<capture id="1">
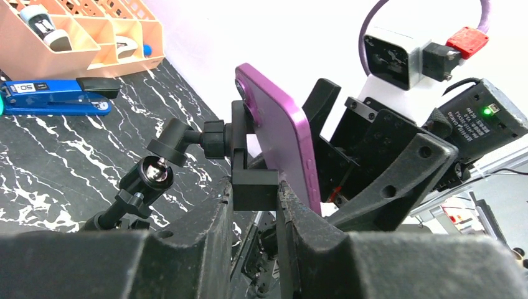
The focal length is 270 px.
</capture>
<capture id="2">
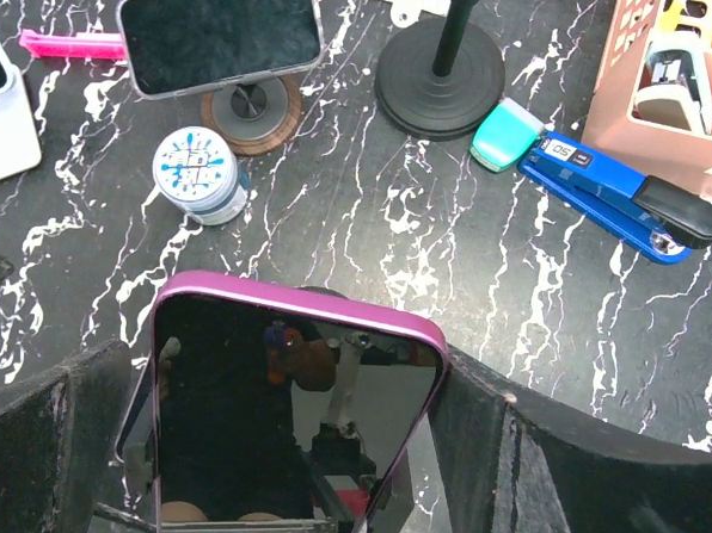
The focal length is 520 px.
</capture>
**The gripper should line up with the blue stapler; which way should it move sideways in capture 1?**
left

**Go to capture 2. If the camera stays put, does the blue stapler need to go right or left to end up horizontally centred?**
left

